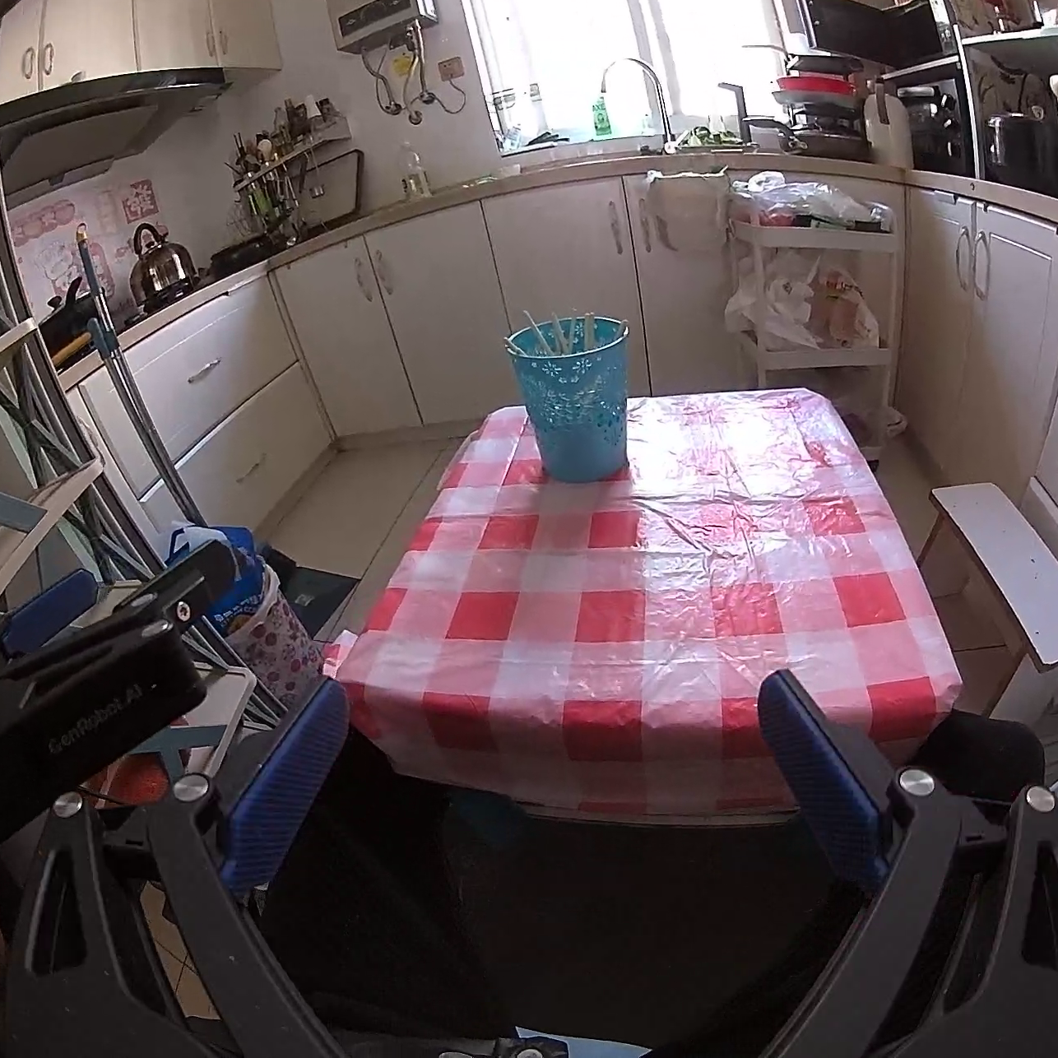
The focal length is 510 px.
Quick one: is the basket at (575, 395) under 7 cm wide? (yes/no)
no
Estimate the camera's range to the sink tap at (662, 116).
roughly 117.1 cm
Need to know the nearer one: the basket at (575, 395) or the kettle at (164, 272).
the basket
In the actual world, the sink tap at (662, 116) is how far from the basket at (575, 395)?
roughly 142.8 cm
